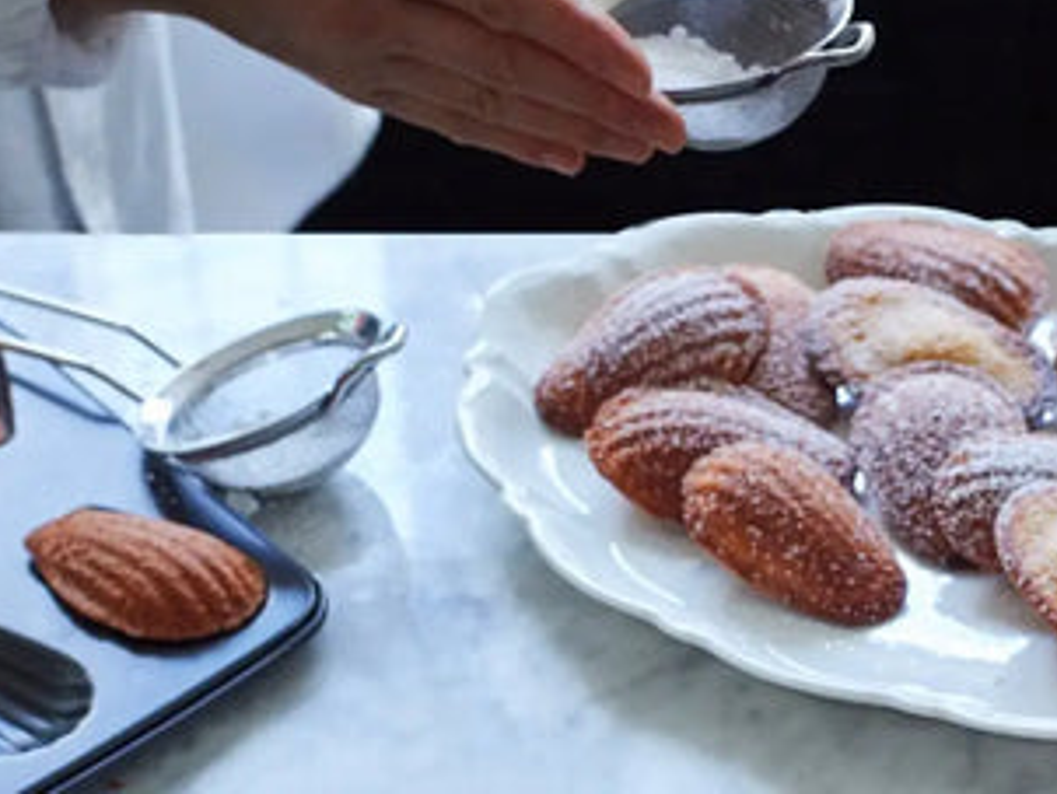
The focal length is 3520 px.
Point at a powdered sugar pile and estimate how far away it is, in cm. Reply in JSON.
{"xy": [687, 61], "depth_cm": 111.6}
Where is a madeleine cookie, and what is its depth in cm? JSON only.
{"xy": [687, 435], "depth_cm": 101.9}
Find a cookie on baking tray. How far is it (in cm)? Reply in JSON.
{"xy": [148, 575], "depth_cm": 97.3}
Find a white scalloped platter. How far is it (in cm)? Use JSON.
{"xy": [985, 617], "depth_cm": 98.4}
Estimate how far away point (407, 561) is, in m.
1.028
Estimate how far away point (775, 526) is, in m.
0.986
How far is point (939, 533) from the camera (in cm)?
100.0
